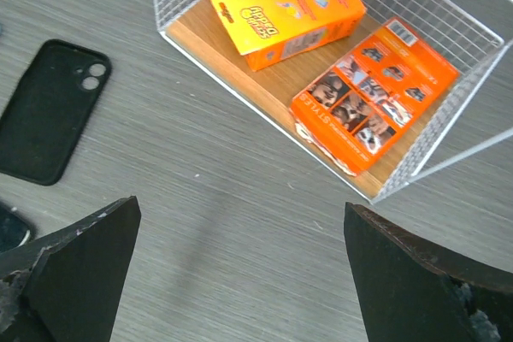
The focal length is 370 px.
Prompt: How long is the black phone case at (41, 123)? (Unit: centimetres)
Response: My estimate is 15.2 cm.

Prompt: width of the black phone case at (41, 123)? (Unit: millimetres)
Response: Looks like 81 mm.

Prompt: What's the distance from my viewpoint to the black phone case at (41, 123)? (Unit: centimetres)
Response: Looks like 36.8 cm.

